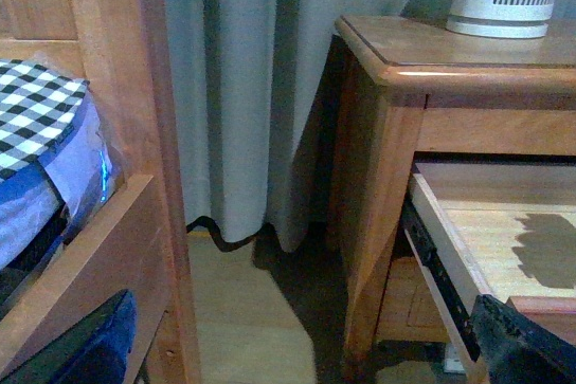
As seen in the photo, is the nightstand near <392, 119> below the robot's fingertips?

no

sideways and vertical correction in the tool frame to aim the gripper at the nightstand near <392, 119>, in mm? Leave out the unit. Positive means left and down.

-119, 53

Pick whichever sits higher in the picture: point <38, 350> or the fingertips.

the fingertips

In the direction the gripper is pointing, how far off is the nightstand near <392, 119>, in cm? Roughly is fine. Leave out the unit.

33

